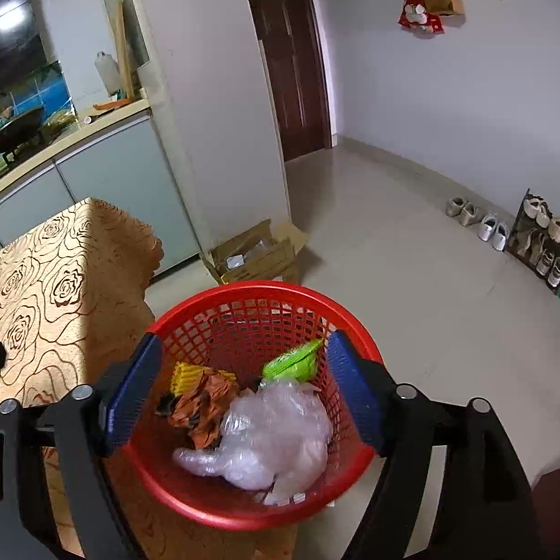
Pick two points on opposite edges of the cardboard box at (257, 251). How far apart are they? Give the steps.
Actual span: about 30.4 cm
Endpoints: (209, 252), (299, 251)
Apparent span = sqrt((299 - 209)^2 + (252 - 251)^2) = 90 px
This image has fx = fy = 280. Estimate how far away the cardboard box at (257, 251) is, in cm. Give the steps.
Depth = focal length * actual span / apparent span = 280 * 30.4 / 90 = 94.6 cm
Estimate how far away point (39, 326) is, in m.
0.261
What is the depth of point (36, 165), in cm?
72.6
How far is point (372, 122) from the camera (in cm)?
162.4
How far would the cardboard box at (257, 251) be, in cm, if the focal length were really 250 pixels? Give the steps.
Depth = focal length * actual span / apparent span = 250 * 30.4 / 90 = 84.4 cm
